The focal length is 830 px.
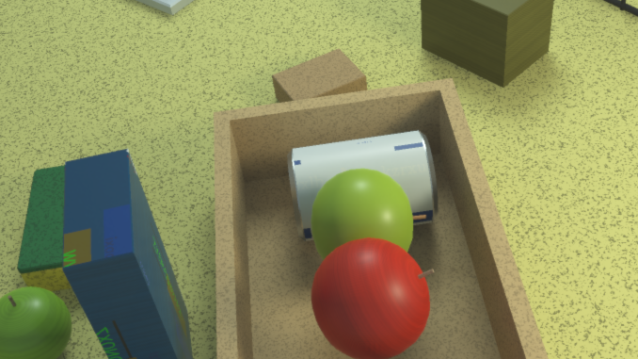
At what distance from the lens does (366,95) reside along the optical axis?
2.257ft

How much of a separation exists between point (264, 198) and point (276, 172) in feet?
0.088

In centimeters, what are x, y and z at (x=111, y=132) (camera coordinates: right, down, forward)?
(-19.9, -4.5, 80.7)

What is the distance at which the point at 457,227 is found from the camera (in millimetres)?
672

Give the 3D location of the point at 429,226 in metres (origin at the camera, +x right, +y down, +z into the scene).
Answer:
(0.090, 0.038, 0.676)

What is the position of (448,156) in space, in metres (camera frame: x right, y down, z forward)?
(0.107, -0.019, 0.690)

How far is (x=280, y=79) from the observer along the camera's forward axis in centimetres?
79.1

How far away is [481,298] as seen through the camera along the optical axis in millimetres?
620

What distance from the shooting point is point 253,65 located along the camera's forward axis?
0.858m

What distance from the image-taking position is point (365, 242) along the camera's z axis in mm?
519

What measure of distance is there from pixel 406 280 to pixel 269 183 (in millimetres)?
254

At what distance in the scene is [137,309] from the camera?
1.625 ft

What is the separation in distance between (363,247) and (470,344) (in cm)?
13.7

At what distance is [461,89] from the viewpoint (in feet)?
2.616

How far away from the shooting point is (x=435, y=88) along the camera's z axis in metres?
0.686
